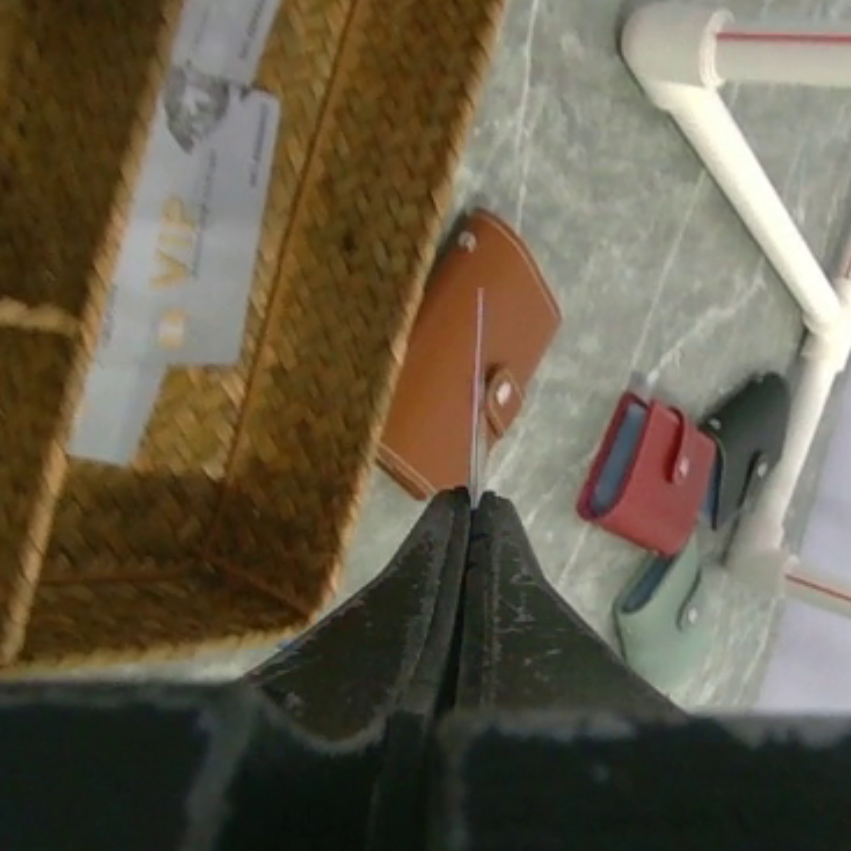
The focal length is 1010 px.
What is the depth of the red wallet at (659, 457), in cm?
56.0
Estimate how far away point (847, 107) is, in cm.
70.8
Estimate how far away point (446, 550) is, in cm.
11.5
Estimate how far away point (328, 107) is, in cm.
32.3
